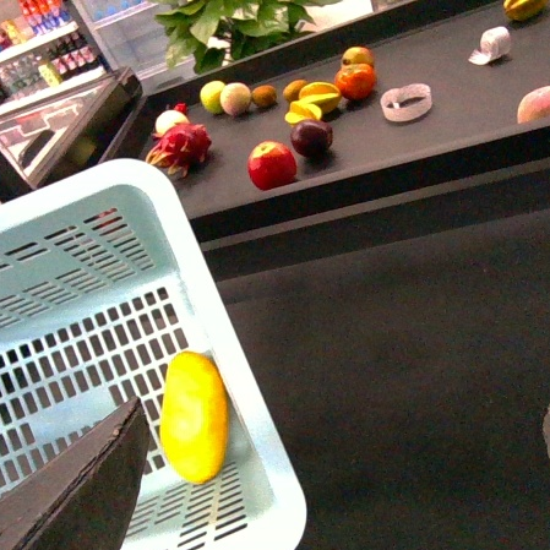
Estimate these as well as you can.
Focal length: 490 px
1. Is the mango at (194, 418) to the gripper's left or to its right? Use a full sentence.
With respect to the fingers, the mango at (194, 418) is located on the left.
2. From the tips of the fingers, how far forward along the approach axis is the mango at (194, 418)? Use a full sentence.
Counting only the direction the gripper points, the mango at (194, 418) is ahead of the jaw tips by 9.7 in.
